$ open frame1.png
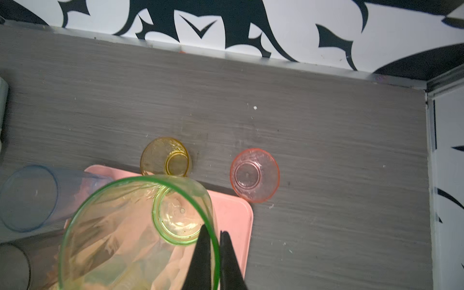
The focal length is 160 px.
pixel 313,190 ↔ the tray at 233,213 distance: 18 centimeters
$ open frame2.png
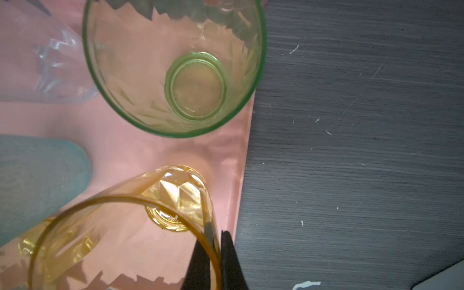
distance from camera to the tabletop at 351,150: 18 centimeters
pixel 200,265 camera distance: 7 centimeters
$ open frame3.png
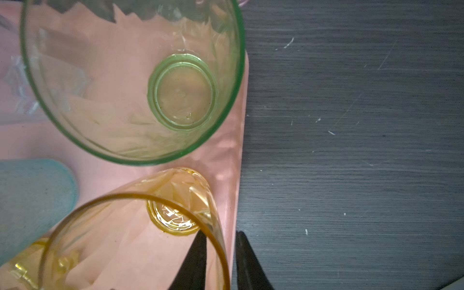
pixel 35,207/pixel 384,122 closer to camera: pixel 35,207
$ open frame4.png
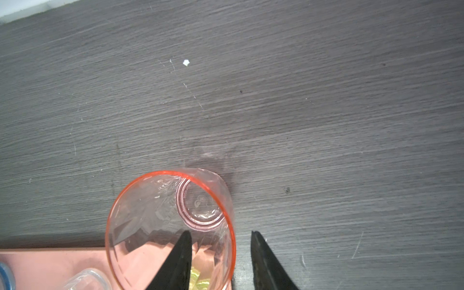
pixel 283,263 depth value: 17 centimeters
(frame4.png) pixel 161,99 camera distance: 20 centimeters
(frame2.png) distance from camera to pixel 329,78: 17 centimeters
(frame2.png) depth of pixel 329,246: 19 centimeters
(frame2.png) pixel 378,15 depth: 16 centimeters
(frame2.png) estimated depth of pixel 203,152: 17 centimeters
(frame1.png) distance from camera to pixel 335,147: 37 centimeters
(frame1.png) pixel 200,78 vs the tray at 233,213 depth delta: 6 centimeters
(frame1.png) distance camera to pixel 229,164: 36 centimeters
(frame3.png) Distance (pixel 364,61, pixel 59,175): 30 centimeters
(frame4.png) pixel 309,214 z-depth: 17 centimeters
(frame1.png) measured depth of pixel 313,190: 35 centimeters
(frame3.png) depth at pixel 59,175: 15 centimeters
